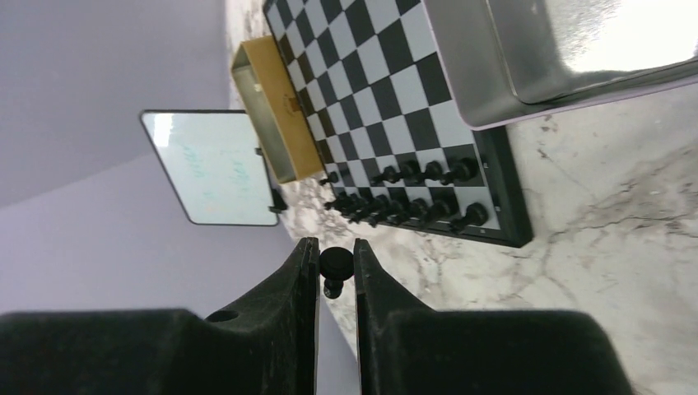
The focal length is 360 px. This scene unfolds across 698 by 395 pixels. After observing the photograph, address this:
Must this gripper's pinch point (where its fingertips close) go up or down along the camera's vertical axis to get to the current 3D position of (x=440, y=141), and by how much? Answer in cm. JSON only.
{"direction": "up", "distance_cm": 6.2}

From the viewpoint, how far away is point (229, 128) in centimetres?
63.8

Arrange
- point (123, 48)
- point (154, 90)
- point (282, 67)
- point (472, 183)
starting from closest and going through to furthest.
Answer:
point (472, 183), point (282, 67), point (123, 48), point (154, 90)

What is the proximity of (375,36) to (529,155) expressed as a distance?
0.145 m

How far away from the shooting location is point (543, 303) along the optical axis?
267 millimetres

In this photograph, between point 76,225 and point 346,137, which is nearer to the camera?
point 346,137

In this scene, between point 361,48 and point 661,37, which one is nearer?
point 661,37

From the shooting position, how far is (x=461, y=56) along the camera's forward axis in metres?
0.199

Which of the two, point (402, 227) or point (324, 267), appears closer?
point (324, 267)

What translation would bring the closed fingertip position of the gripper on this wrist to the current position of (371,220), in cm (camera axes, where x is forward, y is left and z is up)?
(25.4, -2.9, -0.5)

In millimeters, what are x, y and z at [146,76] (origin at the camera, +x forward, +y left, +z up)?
(655, 379, 227)

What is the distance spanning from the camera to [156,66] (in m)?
0.643

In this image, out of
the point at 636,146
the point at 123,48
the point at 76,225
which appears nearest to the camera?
the point at 636,146

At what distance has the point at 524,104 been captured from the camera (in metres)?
0.211

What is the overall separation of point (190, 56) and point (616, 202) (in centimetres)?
70.5

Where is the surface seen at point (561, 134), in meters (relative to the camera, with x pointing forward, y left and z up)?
(0.203, -0.121, 0.037)

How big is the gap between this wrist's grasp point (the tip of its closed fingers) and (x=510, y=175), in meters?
0.144

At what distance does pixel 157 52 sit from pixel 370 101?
49.3 cm

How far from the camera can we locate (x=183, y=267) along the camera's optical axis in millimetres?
832

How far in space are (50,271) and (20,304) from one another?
77 mm

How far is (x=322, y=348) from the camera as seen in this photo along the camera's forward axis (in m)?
0.867

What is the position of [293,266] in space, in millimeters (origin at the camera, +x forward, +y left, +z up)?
(107, 17, -20)

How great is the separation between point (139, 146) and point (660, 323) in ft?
3.101

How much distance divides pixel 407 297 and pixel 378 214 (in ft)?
0.979

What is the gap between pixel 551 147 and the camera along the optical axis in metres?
0.211

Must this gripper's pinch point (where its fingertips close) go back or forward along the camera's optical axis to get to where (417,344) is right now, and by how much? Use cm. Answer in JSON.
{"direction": "back", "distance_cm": 11.8}

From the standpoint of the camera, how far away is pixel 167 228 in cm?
84.6
